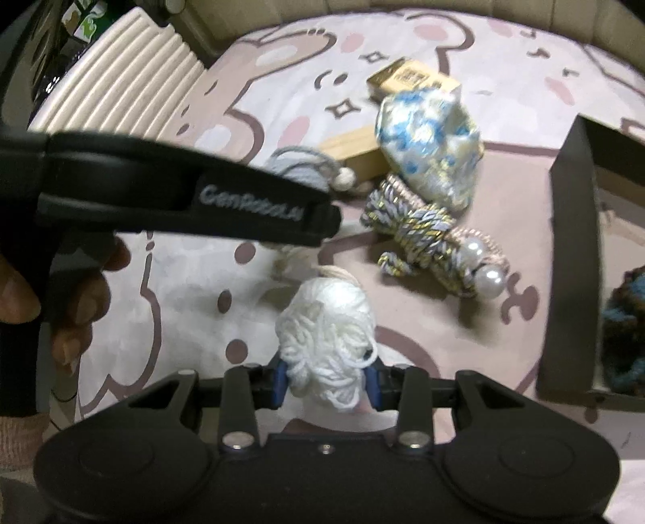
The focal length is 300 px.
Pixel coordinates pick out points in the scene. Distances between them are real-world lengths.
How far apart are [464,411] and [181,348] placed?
24.6 cm

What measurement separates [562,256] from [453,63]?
244 millimetres

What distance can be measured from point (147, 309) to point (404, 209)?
26.6cm

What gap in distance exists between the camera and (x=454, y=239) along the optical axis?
162 mm

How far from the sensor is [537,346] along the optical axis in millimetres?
163

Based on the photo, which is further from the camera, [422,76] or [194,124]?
[194,124]

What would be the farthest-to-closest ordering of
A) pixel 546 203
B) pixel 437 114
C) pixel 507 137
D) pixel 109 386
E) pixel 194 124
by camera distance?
pixel 194 124, pixel 109 386, pixel 507 137, pixel 546 203, pixel 437 114

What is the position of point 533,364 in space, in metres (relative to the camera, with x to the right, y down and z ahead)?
(0.136, 0.057, 0.160)

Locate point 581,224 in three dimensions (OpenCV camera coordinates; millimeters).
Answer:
(152, -33, 130)

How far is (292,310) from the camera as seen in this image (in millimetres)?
133

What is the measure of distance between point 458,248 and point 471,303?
0.048m

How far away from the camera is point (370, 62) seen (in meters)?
0.280

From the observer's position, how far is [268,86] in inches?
12.54

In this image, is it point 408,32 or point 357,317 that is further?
point 408,32

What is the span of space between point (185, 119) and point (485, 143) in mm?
404

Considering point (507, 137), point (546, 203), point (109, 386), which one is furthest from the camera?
point (109, 386)

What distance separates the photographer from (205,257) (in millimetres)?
263

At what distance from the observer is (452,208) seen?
0.616ft

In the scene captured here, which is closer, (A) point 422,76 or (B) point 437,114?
(B) point 437,114

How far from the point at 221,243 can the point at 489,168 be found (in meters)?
0.242

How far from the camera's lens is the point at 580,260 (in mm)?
129

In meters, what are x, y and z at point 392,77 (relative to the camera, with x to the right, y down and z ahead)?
(0.059, -0.188, 0.230)

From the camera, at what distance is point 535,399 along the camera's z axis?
0.152 m
